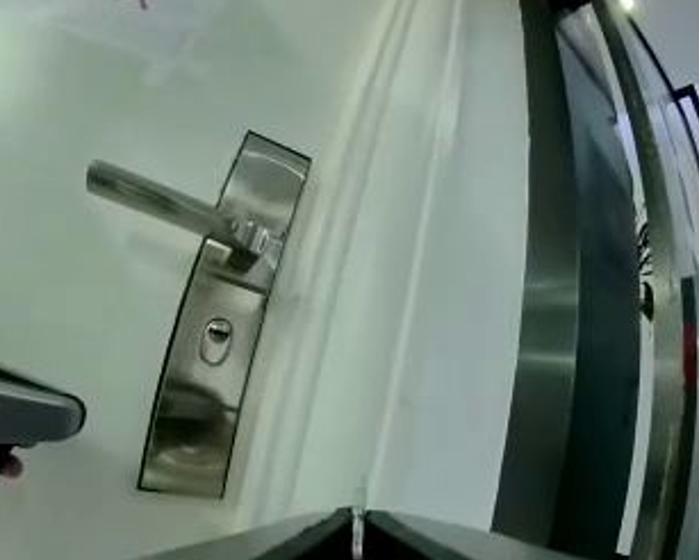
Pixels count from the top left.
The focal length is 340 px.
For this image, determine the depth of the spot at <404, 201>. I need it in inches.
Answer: Looks like 13.3 inches.
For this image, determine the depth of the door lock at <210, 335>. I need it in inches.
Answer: Looks like 10.3 inches.
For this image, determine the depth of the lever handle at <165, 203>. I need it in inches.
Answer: Looks like 8.6 inches.
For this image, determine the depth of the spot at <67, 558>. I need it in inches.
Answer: Looks like 6.5 inches.
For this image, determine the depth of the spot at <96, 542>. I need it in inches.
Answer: Looks like 7.1 inches.
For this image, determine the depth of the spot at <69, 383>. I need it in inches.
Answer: Looks like 8.4 inches.
